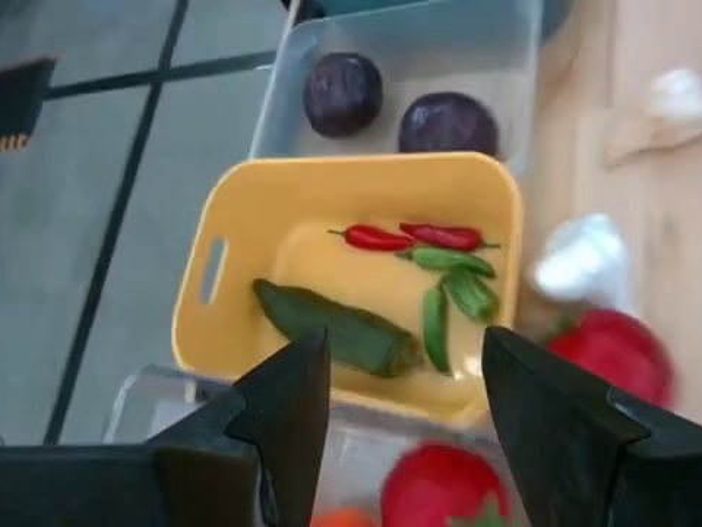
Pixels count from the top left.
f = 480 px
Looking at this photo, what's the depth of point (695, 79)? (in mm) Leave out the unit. 262
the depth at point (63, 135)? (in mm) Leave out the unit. 2073
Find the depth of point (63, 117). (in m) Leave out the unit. 2.117
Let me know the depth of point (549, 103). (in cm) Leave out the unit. 33.2
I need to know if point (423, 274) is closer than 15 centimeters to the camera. no
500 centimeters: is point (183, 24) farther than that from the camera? no
